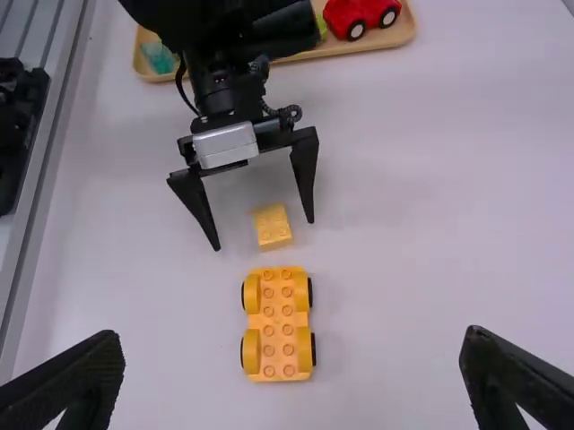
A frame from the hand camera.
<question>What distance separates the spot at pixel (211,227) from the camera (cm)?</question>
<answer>~31.1 cm.</answer>
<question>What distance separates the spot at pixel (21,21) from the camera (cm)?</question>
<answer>~48.7 cm.</answer>
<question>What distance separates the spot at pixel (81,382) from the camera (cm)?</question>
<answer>~7.7 cm.</answer>
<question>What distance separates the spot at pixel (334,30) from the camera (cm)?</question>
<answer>~45.8 cm.</answer>
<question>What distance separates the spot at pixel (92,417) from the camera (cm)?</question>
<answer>~8.2 cm.</answer>
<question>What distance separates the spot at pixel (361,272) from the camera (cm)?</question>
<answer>~32.9 cm.</answer>
